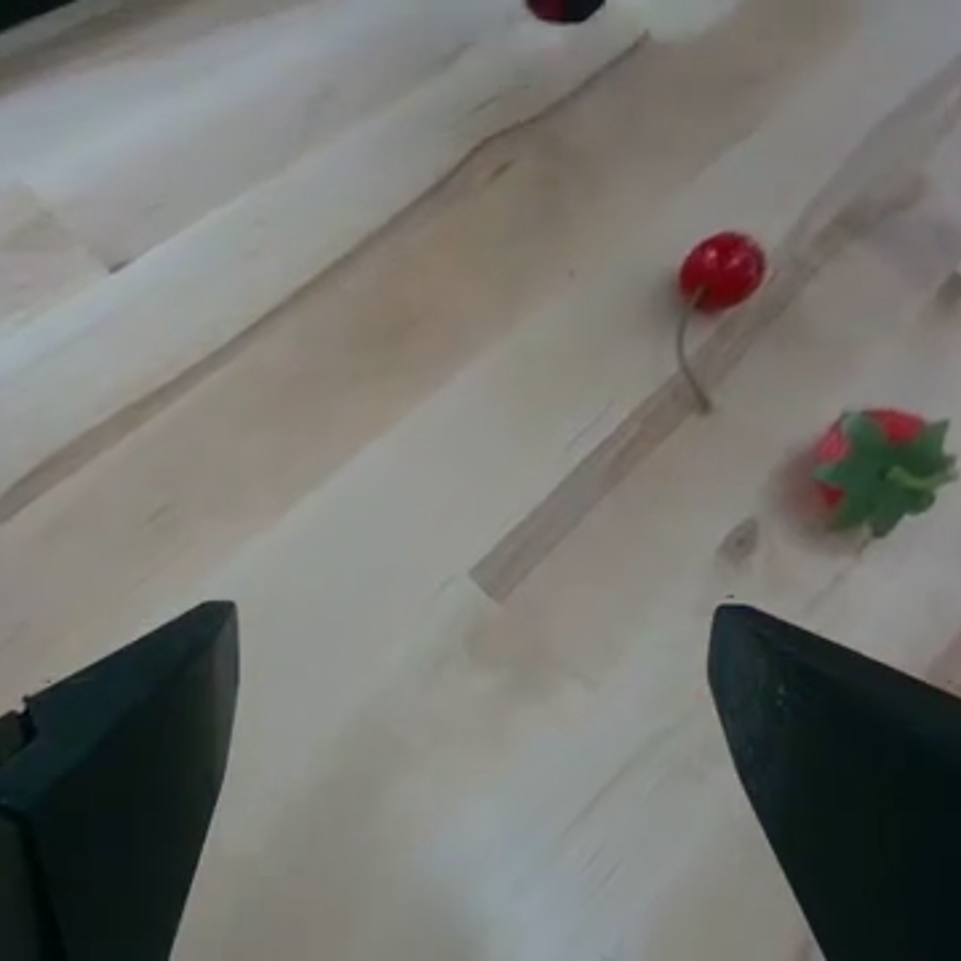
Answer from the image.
### Which object would measure longer with a ruler, the red berry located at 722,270 or the small strawberry located at 882,463?
the small strawberry

### where is the small strawberry located at 882,463 relative to the red berry located at 722,270 in camera left/right, up/down, forward/back terms?
3.4 centimeters right; 6.0 centimeters down; 2.9 centimeters back

